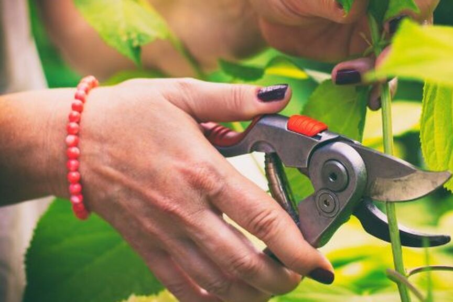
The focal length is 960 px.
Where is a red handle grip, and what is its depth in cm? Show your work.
Pixel: (225, 133)
Edge pixels: (205, 135), (251, 129)
Apparent size = √((251 - 205)² + (135 - 129)²) = 46 px
Actual size ≈ 2.5 cm
Depth = focal length × actual size / apparent size = 960 × 2.5 / 46 = 52.2 cm
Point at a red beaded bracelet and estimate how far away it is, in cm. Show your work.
Pixel: (74, 146)
Edge pixels: (75, 214), (81, 80)
Apparent size = √((81 - 75)² + (214 - 80)²) = 134 px
Actual size ≈ 7.0 cm
Depth = focal length × actual size / apparent size = 960 × 7.0 / 134 = 50.1 cm
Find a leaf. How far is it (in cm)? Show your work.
Pixel: (82, 261)
Edge pixels: (30, 246), (161, 286)
Apparent size = √((161 - 30)² + (286 - 246)²) = 137 px
Actual size ≈ 8.2 cm
Depth = focal length × actual size / apparent size = 960 × 8.2 / 137 = 57.5 cm
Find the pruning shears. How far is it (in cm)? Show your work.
Pixel: (330, 176)
Edge pixels: (203, 123), (448, 237)
Apparent size = √((448 - 203)² + (237 - 123)²) = 270 px
Actual size ≈ 12.9 cm
Depth = focal length × actual size / apparent size = 960 × 12.9 / 270 = 45.9 cm
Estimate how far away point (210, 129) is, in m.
0.52
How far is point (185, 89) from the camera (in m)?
0.50
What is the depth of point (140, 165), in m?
0.48
